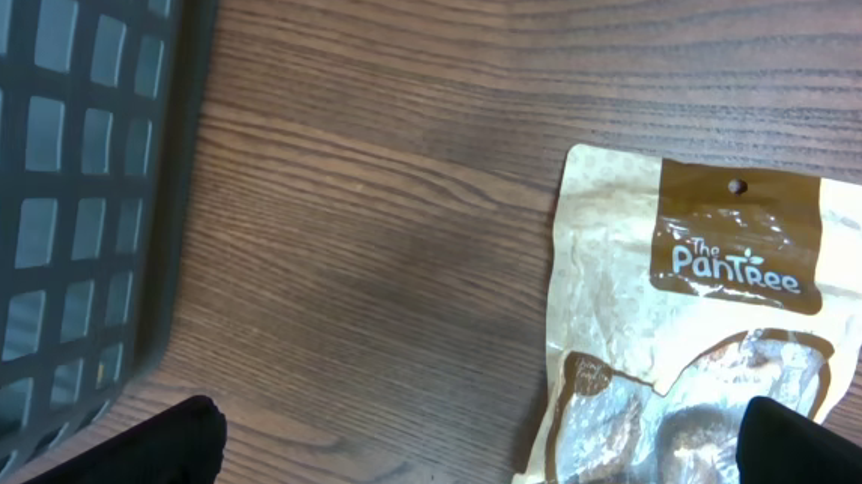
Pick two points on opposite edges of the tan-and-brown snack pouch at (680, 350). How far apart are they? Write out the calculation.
Real size ≈ 13.7 cm
Opposite edges: (546, 328), (850, 379)
Size in the image = sqrt((850 - 546)^2 + (379 - 328)^2) = 308 px
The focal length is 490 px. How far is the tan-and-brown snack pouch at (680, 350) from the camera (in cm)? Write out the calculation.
Distance from the camera = focal length * real size / size in the image = 490 * 13.7 / 308 = 21.8 cm
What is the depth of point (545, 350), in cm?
24.9
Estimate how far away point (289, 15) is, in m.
0.259
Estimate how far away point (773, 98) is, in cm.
22.1
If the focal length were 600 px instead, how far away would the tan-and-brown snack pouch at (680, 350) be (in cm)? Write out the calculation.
Distance from the camera = focal length * real size / size in the image = 600 * 13.7 / 308 = 26.7 cm
